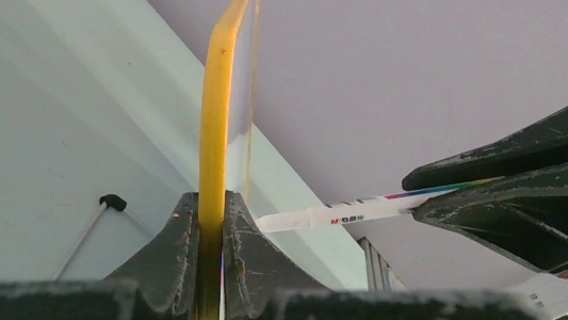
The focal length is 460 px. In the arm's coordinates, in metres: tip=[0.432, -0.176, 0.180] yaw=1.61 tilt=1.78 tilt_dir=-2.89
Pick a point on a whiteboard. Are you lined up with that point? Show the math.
Whiteboard: pixel (216, 93)
Going straight down, the gripper lands: below the image
Offset right in the image ~ -0.032 m
Offset up in the image ~ -0.015 m, after correcting for the viewing angle (in raw pixels, the point is above the landing spot)
Image right, in the arm's axes = (cos(yaw), sin(yaw)) = (cos(1.61), sin(1.61)) = (-0.039, 0.999)
Image up, in the arm's axes = (-sin(yaw), cos(yaw)) = (-0.999, -0.039)
Move = offset right * image right + offset up * image up = -0.032 * (-0.039, 0.999) + (-0.015) * (-0.999, -0.039) = (0.016, -0.031) m
Target = tip + move = (0.432, -0.176) + (0.016, -0.031) = (0.448, -0.207) m
Distance to move = sqrt(0.016**2 + (-0.031)**2) = 0.035 m
Lined up (within 0.02 m)? 0.035 >= 0.02, so no
